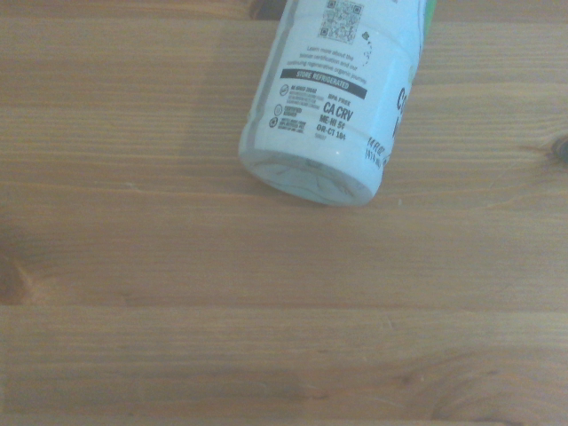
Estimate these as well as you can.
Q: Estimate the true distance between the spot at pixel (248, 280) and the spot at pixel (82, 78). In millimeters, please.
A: Approximately 126mm.
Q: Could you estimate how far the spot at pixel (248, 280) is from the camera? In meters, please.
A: Approximately 0.242m.
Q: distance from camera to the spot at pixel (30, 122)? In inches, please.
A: Approximately 10.1in.
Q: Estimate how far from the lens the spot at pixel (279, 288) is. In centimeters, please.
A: Approximately 24.1cm.
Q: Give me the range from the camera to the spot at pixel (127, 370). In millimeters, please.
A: Approximately 236mm.
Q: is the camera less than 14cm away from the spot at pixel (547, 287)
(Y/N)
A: N.
